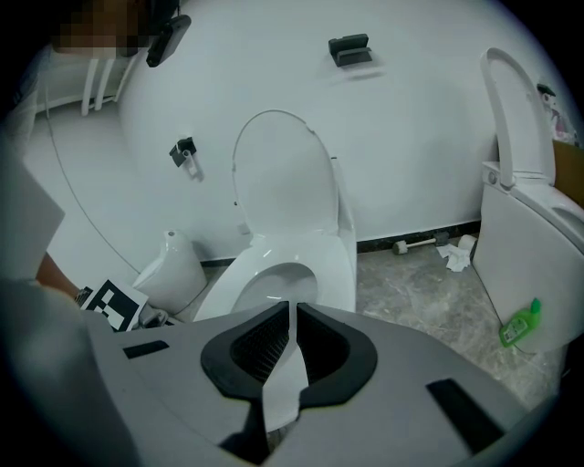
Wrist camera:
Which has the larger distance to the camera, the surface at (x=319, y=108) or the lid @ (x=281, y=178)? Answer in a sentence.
The surface at (x=319, y=108), it's more distant.
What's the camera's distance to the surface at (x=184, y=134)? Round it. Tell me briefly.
68cm from the camera.
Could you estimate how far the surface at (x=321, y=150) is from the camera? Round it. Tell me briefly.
About 34cm from the camera.
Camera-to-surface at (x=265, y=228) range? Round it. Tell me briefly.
49cm or so.
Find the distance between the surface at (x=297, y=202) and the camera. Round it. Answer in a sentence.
That's 42cm.
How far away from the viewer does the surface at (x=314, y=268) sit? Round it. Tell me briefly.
Roughly 31cm.
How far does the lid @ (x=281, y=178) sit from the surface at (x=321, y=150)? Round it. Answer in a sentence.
The distance is about 15cm.
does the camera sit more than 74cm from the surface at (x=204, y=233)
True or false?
True
